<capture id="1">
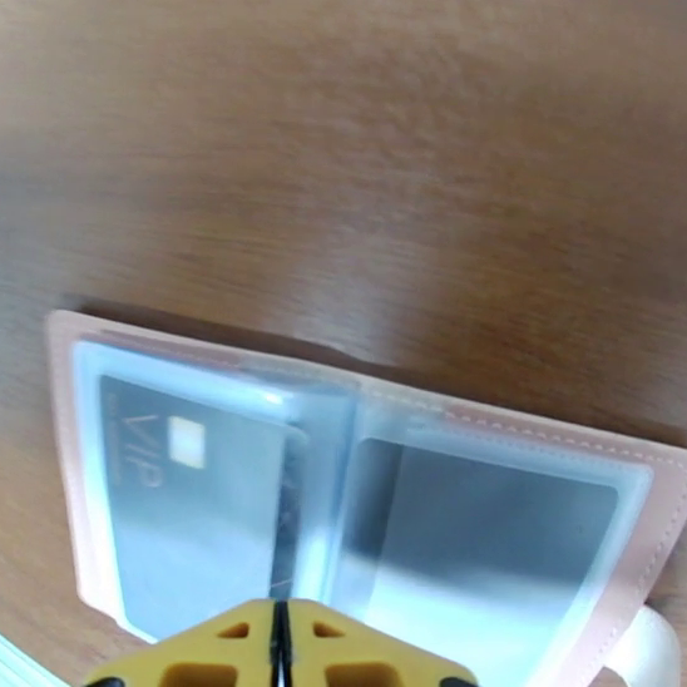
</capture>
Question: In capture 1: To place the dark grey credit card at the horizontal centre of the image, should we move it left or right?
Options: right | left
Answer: right

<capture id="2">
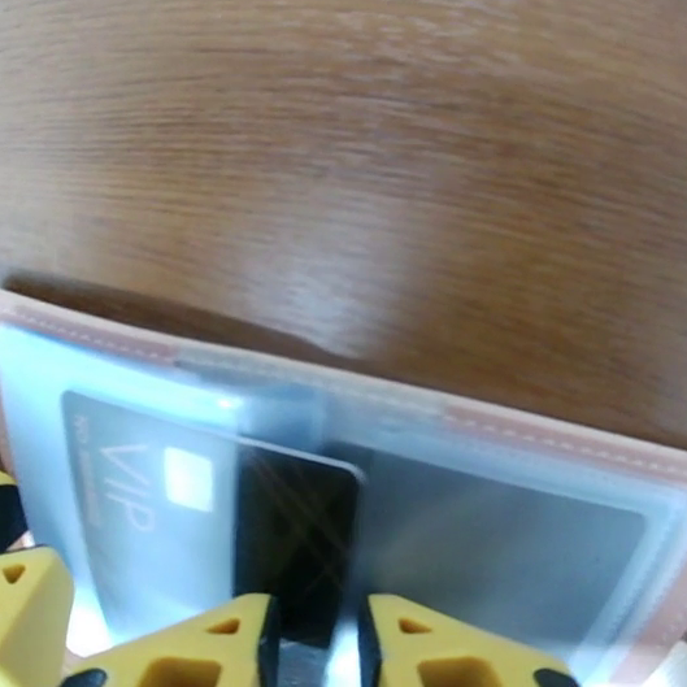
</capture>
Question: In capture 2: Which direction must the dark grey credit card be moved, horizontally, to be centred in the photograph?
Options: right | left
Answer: right

